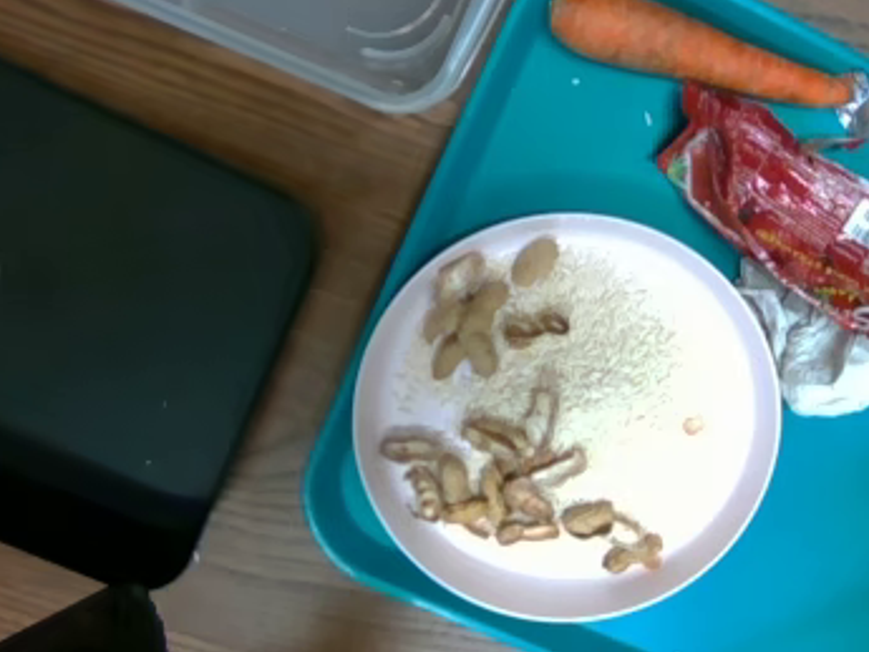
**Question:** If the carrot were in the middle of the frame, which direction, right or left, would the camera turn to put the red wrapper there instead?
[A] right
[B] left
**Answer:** A

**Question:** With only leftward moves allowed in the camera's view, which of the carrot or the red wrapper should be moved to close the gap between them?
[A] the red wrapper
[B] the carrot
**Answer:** A

